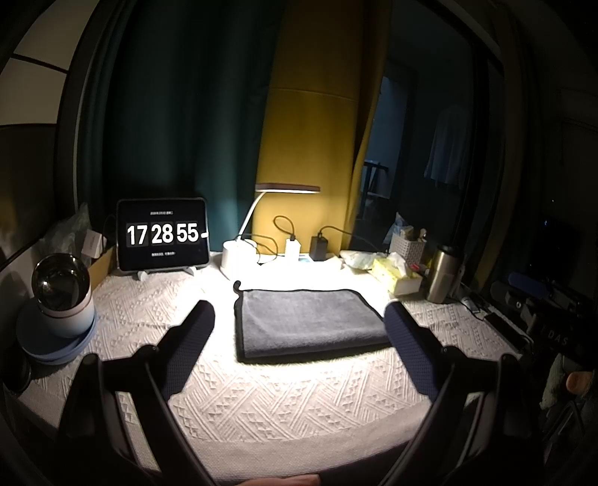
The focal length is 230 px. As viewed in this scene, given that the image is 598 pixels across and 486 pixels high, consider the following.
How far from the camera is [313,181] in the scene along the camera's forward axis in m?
0.617

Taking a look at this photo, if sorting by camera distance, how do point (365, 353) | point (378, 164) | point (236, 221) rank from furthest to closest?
1. point (378, 164)
2. point (236, 221)
3. point (365, 353)

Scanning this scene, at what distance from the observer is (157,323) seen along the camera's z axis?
0.347 m

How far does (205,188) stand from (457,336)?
74.9cm

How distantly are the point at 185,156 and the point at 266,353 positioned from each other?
1.731 feet

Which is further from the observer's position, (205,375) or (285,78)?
(285,78)

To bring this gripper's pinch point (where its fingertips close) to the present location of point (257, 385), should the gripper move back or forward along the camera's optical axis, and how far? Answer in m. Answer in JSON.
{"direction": "forward", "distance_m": 0.158}

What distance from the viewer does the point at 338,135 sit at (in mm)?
559

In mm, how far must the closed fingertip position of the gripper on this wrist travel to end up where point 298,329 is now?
303

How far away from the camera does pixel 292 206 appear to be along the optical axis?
25.55 inches

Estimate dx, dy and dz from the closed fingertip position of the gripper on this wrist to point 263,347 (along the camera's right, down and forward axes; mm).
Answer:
(-55, 135, 210)

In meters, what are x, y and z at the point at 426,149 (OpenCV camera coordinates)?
(1.148, -0.820, 1.699)

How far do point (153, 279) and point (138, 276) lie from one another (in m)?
0.046

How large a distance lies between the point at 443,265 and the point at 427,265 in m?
0.256

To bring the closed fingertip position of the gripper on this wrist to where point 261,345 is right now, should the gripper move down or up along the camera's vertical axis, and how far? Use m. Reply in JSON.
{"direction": "down", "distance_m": 0.134}

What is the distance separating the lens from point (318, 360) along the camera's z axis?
35.6 centimetres

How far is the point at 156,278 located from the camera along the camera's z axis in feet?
1.557

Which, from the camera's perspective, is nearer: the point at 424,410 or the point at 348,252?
the point at 424,410

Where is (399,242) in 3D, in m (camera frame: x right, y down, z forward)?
(0.346, 0.004, 0.729)

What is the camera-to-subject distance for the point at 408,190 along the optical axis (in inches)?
80.42

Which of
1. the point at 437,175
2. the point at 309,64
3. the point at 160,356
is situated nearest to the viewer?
the point at 160,356

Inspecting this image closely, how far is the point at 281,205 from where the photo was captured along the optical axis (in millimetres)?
643

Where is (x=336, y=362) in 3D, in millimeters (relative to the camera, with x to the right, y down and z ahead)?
(67, 209, 355)

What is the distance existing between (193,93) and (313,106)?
1.064ft

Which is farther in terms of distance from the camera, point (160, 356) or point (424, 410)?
point (424, 410)

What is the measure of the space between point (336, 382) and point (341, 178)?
507 millimetres

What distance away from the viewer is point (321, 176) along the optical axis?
0.613 metres
